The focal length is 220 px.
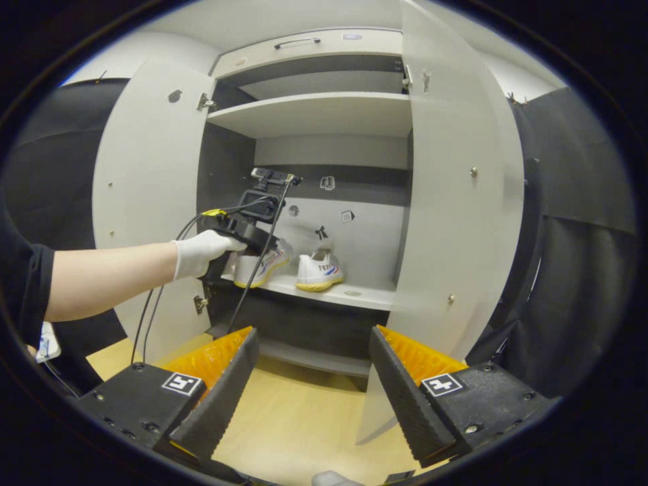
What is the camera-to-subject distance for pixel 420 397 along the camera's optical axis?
0.06 meters

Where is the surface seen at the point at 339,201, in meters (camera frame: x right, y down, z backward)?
(0.049, -0.143, -0.644)

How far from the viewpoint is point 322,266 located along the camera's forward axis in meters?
0.45

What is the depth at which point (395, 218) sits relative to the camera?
0.61 m

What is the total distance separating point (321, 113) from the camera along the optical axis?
1.378 feet

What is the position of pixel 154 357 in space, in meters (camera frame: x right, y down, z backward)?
(-0.387, 0.298, -0.311)

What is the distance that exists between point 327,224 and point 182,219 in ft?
1.38

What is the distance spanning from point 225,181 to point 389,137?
1.653 ft

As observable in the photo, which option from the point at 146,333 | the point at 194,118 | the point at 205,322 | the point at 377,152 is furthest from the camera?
the point at 377,152

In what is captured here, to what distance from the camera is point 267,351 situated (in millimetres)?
462

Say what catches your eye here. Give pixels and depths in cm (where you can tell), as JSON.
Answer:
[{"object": "floor", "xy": [297, 425]}, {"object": "placed shoe", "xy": [318, 270], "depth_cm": 44.1}]

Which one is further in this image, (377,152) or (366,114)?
(377,152)

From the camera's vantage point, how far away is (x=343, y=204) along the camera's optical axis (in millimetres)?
644

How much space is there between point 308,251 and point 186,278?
39.2cm

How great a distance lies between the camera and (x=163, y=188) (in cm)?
34.5

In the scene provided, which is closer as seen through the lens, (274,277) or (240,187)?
(274,277)

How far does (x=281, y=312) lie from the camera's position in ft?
2.17

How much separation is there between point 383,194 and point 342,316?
0.45 metres
